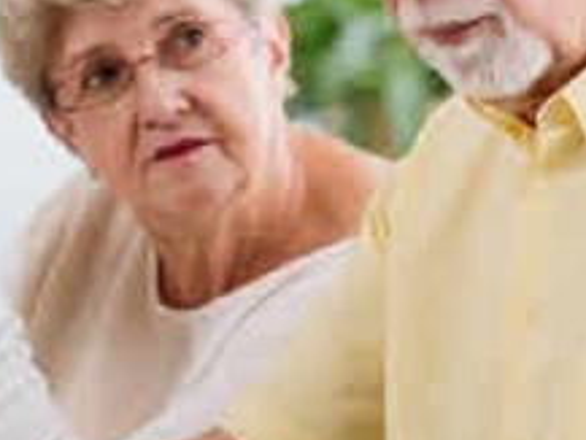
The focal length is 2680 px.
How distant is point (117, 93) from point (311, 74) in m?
2.07

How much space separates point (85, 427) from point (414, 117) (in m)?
1.92

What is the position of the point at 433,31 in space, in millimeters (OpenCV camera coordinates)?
(77, -104, 1479)

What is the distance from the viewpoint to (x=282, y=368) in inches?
67.9

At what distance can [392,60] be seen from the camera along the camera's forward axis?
4175mm

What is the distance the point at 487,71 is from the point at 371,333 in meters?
0.29

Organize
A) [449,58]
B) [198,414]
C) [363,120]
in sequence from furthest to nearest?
[363,120]
[198,414]
[449,58]

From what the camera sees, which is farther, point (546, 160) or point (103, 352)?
point (103, 352)

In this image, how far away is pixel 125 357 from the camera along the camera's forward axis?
232 cm

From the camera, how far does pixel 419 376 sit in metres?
1.66

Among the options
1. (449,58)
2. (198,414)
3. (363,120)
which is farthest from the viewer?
(363,120)

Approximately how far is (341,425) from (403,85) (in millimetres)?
2445

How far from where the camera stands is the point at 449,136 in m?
1.70

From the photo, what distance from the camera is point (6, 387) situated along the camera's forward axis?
6.91 ft

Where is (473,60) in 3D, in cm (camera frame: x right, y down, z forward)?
(10, -9, 148)

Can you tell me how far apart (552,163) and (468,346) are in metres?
0.14

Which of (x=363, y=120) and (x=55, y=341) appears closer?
(x=55, y=341)

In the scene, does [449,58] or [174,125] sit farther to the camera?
[174,125]

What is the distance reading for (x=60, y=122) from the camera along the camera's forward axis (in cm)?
227

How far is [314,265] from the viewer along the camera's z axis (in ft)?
7.15

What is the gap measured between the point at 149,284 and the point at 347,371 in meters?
0.64

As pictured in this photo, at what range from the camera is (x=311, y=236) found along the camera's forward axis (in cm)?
223

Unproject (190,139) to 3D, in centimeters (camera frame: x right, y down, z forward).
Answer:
(-8, -7, 217)
